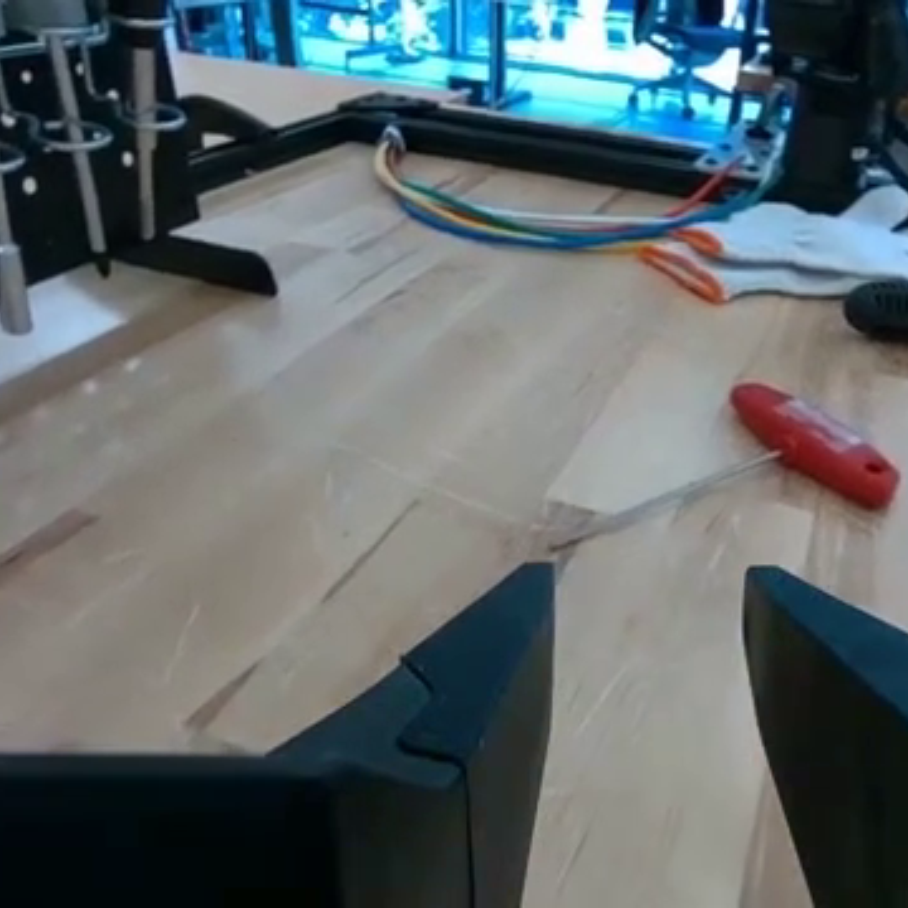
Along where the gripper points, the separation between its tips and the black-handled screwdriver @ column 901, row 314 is 30 centimeters.
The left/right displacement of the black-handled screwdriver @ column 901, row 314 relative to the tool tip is 15 centimeters right.
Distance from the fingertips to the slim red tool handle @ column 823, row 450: 20 centimeters.
